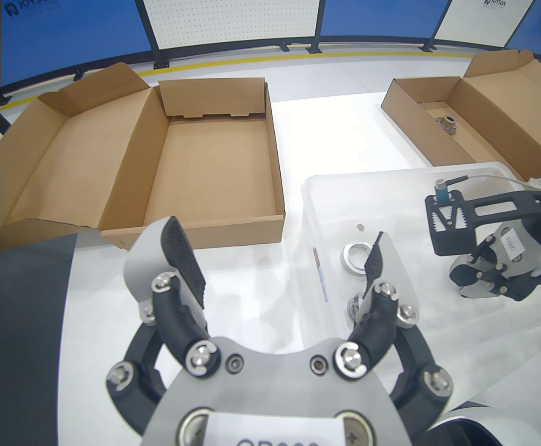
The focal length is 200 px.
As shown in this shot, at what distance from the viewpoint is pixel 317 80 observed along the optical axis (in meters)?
1.378

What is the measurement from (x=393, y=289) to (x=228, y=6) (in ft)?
6.115

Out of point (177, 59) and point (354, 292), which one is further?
point (177, 59)

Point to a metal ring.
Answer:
[353, 257]

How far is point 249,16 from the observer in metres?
1.308

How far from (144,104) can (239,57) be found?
159.7cm

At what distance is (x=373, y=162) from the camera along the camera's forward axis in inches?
14.49

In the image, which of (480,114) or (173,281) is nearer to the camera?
(173,281)

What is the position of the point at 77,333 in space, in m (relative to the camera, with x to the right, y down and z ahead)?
(-0.228, 0.132, 0.229)

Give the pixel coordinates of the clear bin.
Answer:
(401, 175)

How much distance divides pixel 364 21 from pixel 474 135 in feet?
5.748

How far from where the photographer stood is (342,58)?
5.071 feet

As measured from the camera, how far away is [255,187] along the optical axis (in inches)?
13.15

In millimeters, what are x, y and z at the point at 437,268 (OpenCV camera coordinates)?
(244, 63, 273)

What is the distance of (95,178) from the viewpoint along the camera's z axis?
0.267 m

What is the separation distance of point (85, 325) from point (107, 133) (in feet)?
0.935

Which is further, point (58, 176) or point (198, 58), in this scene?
point (198, 58)

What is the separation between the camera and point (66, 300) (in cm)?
24.7

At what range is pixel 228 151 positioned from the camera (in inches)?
14.73
